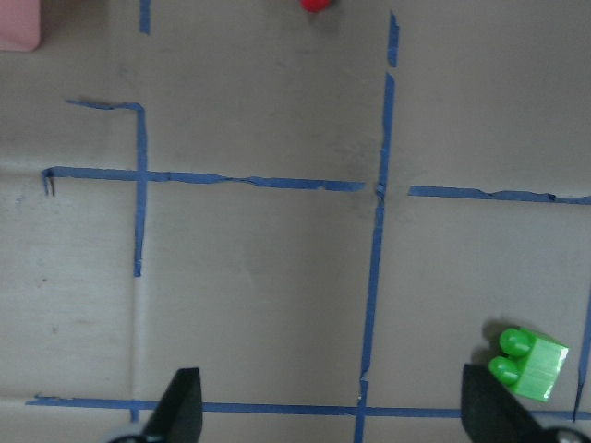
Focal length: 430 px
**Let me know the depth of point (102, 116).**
About 16.3 inches

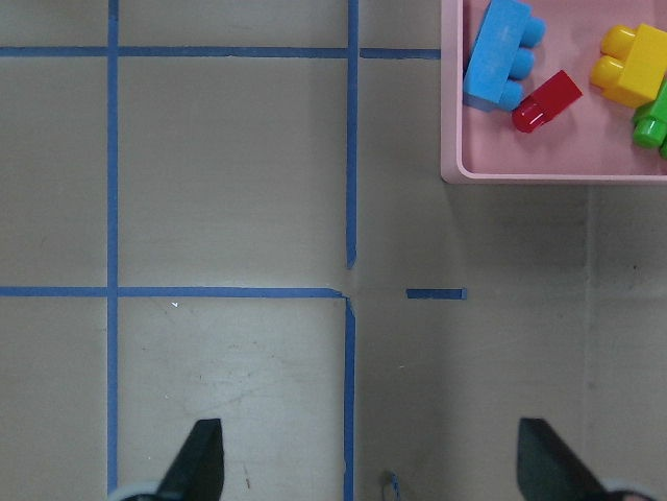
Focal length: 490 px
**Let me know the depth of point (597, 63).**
About 18.2 inches

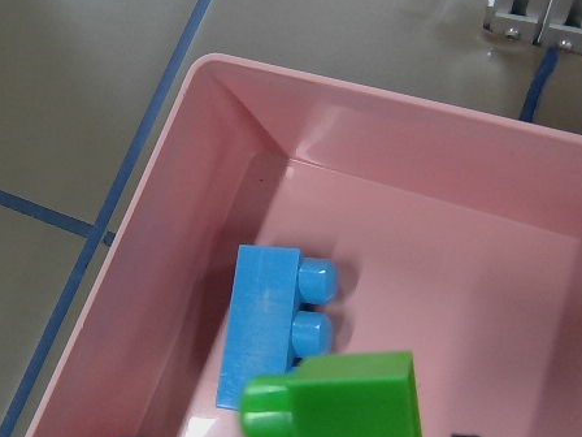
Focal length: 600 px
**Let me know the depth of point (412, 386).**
About 6.6 inches

